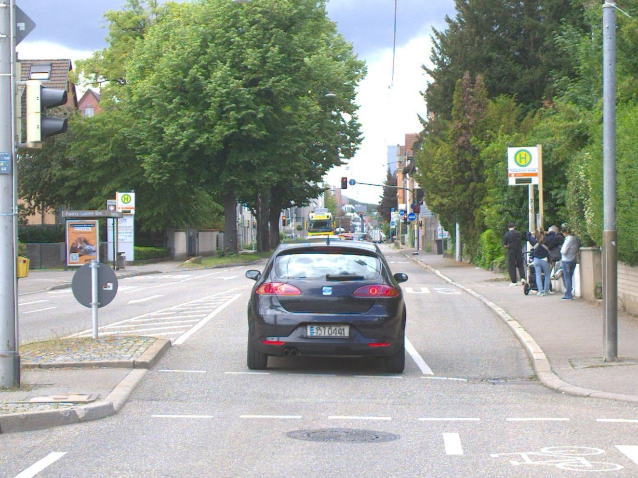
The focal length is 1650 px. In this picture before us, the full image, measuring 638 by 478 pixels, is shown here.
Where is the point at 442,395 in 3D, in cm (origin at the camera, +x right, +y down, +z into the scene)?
(118, 150, 1581)

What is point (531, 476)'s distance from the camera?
10.5 metres

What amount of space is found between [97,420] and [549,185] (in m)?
28.3

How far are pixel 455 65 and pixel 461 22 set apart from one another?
74.6 inches

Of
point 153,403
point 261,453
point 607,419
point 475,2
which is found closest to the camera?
point 261,453

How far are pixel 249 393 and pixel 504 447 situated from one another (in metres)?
4.40

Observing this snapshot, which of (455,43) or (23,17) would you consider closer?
(23,17)

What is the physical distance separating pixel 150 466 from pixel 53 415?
226 cm

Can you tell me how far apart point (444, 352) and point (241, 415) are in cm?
784

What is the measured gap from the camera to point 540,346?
2196 cm

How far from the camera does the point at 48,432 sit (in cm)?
1235

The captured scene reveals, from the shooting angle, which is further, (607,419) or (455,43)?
(455,43)

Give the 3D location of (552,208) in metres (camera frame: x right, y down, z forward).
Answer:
(7.02, -0.93, 49.77)

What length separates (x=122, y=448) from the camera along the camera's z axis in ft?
37.8

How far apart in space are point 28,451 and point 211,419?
7.77 feet

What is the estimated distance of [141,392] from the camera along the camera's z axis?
600 inches

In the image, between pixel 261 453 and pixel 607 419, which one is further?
pixel 607 419

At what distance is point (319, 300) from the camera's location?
17092 millimetres

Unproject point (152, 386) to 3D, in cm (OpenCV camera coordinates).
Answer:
(-161, 142, 1601)

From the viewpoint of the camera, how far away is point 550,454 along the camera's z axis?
37.9 feet

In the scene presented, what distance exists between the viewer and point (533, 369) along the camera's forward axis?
1917 cm

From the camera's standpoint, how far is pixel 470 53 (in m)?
75.1

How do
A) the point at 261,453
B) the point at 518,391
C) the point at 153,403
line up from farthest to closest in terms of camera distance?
the point at 518,391
the point at 153,403
the point at 261,453
